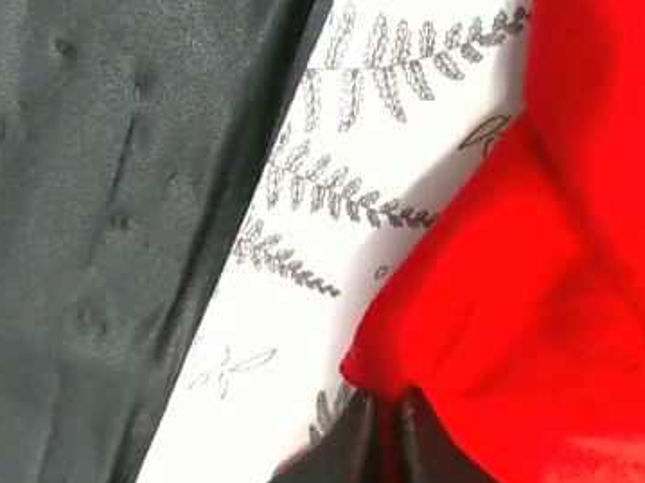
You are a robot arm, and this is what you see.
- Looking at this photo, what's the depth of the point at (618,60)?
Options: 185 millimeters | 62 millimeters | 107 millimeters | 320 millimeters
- 107 millimeters
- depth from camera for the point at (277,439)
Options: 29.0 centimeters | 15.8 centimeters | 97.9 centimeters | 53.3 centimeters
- 15.8 centimeters
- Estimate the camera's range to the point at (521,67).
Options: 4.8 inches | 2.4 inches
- 4.8 inches
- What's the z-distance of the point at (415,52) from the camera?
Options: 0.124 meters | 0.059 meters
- 0.124 meters
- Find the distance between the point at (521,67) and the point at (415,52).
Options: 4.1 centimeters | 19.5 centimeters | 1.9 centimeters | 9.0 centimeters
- 1.9 centimeters
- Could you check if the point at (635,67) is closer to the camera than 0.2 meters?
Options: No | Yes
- Yes
